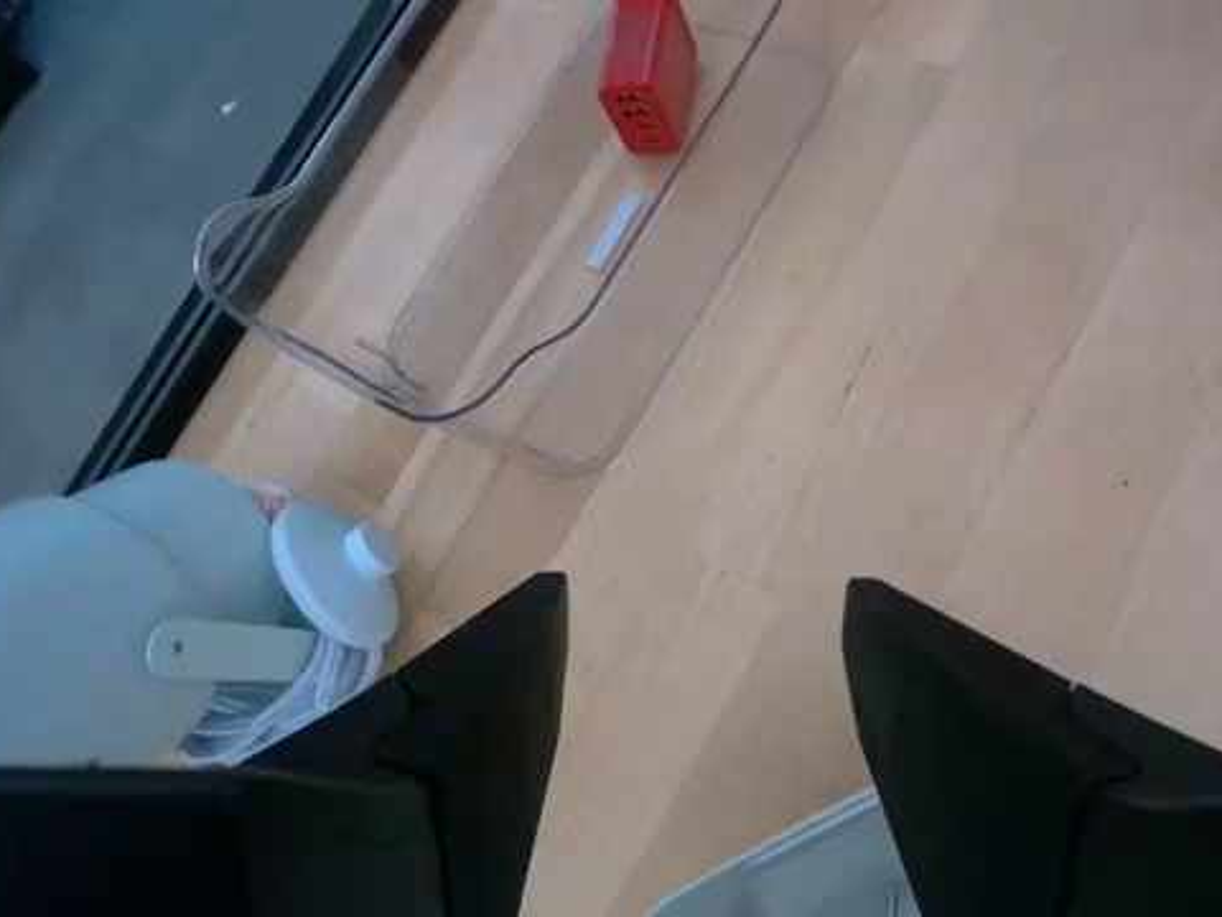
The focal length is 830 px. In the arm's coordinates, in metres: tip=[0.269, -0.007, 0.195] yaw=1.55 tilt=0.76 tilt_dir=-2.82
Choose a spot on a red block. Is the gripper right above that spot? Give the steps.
Red block: at (650, 64)
Going straight down, the gripper lands at: (835, 713)
Offset right in the picture ≈ -0.049 m
Offset up in the picture ≈ 0.263 m
Picture right, in the arm's axes = (cos(yaw), sin(yaw)) = (cos(1.55), sin(1.55)) = (0.021, 1.000)
Picture up, in the arm's axes = (-sin(yaw), cos(yaw)) = (-1.000, 0.021)
Move = offset right × picture right + offset up × picture up = -0.049 × (0.021, 1.000) + 0.263 × (-1.000, 0.021) = (-0.264, -0.043) m
New position = tip + move = (0.269, -0.007) + (-0.264, -0.043) = (0.005, -0.050) m
Length of the move = √((-0.264)² + (-0.043)²) = 0.267 m
Lined up (within 0.02 m)? 0.267 ≥ 0.02, so no
